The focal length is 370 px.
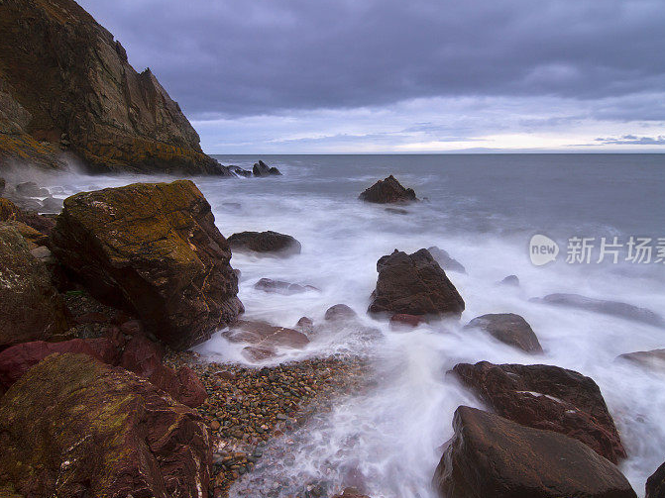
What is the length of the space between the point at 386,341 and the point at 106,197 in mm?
4678

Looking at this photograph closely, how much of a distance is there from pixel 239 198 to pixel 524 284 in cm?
1942

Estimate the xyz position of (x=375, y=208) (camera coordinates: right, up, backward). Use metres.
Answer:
(2.72, 2.53, -22.79)

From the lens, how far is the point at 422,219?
20.2 meters

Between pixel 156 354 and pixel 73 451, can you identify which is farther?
pixel 156 354

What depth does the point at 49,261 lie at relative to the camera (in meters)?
5.33

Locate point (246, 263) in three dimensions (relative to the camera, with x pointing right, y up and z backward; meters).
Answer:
(-2.41, -0.42, -10.54)

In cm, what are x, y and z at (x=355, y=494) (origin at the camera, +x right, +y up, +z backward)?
(21, -221, -328)

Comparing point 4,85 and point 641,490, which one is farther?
point 4,85

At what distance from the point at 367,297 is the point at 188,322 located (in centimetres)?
444

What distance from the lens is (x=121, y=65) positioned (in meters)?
30.5

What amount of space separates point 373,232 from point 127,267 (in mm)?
12934

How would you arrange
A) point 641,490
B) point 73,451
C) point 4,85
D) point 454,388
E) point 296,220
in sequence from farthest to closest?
point 4,85
point 296,220
point 454,388
point 641,490
point 73,451

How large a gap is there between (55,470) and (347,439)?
260cm

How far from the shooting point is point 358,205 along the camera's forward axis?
24.0 m

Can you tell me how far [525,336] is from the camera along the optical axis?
6382 millimetres

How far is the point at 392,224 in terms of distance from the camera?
18.5 m

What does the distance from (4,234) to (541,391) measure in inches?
265

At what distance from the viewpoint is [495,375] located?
4733mm

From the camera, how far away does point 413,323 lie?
6.87 m

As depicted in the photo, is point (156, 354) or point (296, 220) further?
point (296, 220)

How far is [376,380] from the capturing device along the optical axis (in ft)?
17.0

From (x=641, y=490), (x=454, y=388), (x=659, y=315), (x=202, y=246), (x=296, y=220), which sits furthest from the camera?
(x=296, y=220)
